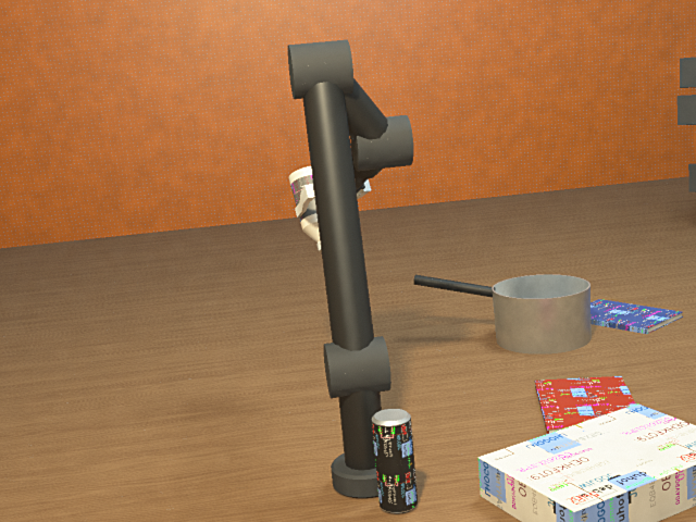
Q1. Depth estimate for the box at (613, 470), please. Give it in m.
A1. 1.18 m

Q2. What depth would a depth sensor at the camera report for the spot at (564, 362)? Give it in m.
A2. 1.76 m

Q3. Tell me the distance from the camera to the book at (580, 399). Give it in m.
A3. 1.54 m

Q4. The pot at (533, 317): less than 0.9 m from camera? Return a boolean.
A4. false

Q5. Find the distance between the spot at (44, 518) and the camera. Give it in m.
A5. 1.32 m

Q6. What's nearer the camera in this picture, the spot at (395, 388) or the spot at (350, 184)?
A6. the spot at (350, 184)

